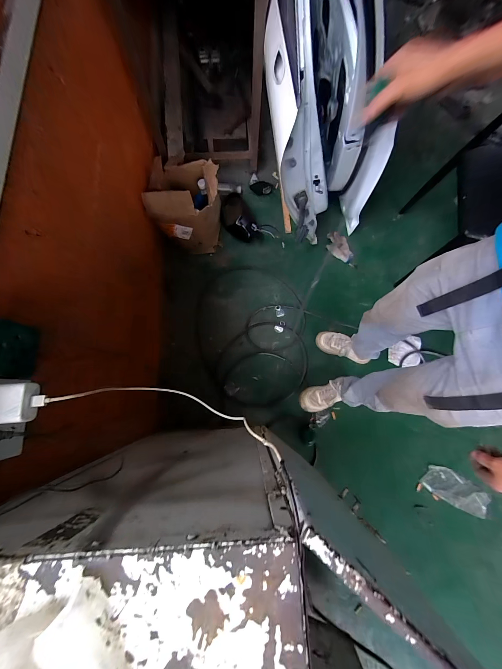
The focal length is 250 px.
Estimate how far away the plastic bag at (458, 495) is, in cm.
105.4
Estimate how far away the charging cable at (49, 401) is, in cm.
45.8
